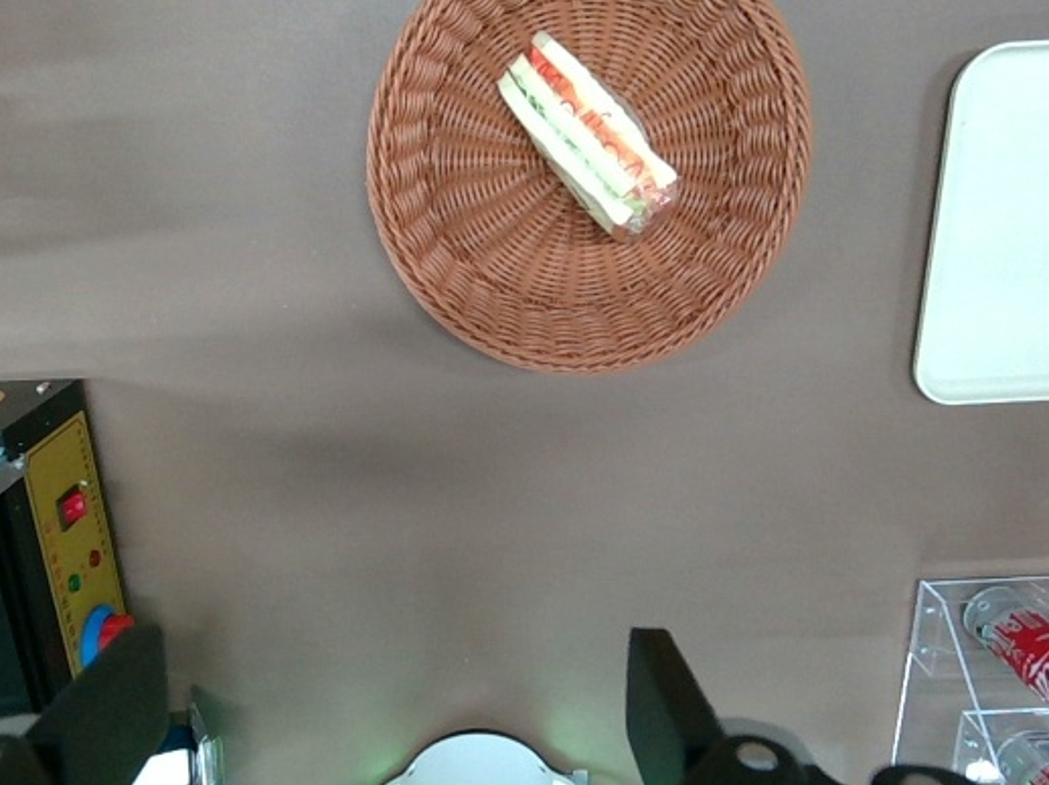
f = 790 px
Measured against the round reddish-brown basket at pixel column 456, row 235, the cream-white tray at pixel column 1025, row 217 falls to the right in the image.
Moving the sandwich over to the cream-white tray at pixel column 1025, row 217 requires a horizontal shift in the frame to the right.
